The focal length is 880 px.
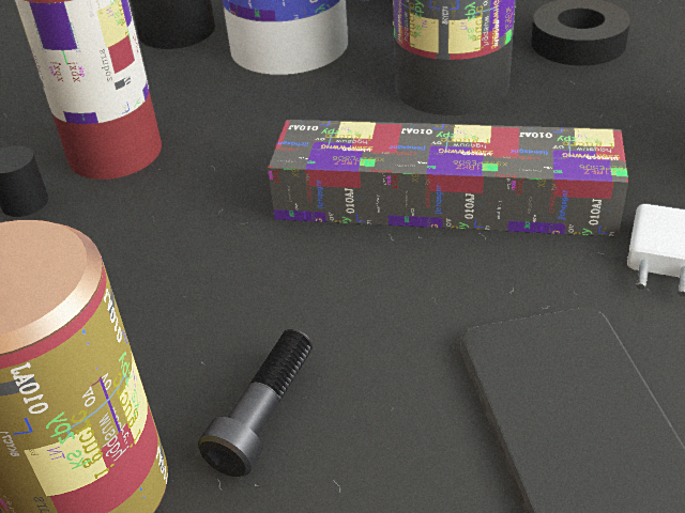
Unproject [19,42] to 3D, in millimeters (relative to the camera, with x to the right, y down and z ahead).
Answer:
(-255, -170, 687)

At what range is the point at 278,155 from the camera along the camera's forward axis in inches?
18.78

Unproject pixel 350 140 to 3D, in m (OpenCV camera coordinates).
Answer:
(0.004, -0.064, 0.484)

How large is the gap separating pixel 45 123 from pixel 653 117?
39.7 centimetres

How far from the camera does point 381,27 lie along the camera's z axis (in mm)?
665

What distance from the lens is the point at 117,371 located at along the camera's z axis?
0.302 m

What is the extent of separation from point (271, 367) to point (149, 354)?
72 mm

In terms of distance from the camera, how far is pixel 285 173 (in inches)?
18.53

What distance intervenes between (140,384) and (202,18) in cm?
40.2

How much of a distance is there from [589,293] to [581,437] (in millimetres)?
96

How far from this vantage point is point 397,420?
1.252 ft

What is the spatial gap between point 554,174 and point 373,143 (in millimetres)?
99

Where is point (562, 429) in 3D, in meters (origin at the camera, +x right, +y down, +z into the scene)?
(0.091, 0.071, 0.363)

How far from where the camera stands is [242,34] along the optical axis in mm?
612

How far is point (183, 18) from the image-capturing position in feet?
2.126

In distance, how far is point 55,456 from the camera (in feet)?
0.971

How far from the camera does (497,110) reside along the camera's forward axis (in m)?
0.566

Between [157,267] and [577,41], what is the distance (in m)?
0.322
